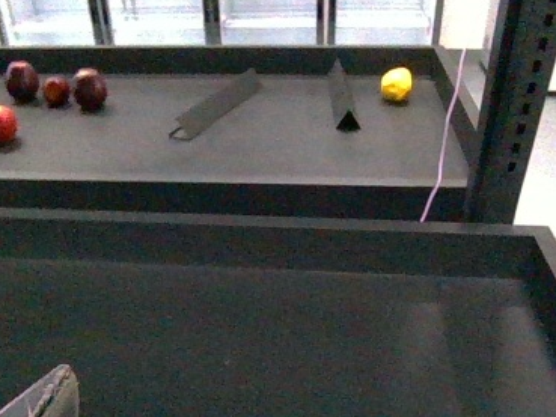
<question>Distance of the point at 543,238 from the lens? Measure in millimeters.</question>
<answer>The point at 543,238 sits about 754 millimeters away.</answer>
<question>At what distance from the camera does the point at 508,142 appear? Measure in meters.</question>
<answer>About 0.738 meters.</answer>
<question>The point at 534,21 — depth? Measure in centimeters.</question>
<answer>About 66.5 centimeters from the camera.</answer>
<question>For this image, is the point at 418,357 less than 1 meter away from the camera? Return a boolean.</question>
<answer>true</answer>
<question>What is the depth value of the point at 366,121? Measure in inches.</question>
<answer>Looks like 49.0 inches.</answer>
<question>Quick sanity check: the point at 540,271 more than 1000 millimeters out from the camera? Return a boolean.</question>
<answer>false</answer>
